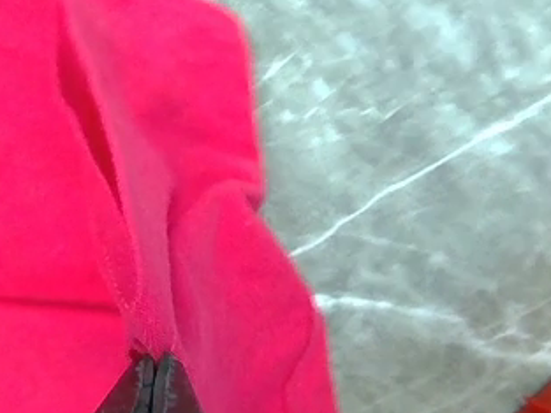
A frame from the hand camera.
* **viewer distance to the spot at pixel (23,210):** 27 centimeters
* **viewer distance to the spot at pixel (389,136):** 33 centimeters
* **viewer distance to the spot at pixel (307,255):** 32 centimeters
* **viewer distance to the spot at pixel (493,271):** 36 centimeters
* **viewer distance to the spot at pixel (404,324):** 34 centimeters
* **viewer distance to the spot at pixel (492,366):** 36 centimeters
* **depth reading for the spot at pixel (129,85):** 27 centimeters
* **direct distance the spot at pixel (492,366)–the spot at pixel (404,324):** 6 centimeters
